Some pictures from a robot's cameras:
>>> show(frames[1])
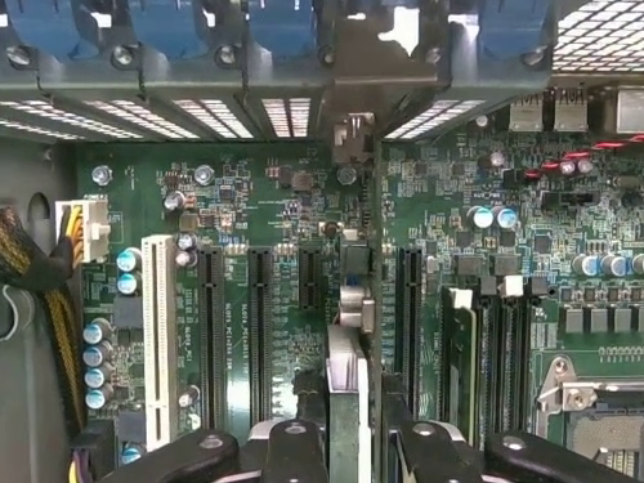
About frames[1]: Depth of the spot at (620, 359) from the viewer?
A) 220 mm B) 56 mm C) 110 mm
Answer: A) 220 mm
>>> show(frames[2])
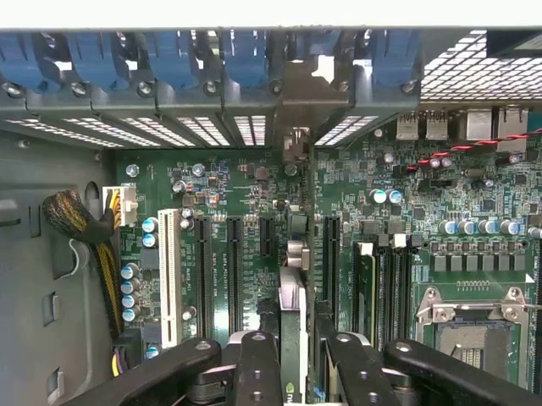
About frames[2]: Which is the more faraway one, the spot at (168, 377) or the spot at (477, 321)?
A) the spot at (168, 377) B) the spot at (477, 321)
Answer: B) the spot at (477, 321)
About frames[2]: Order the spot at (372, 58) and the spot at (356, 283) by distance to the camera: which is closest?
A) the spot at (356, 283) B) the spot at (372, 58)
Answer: B) the spot at (372, 58)
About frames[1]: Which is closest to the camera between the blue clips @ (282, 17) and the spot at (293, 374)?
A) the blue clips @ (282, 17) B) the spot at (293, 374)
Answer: A) the blue clips @ (282, 17)
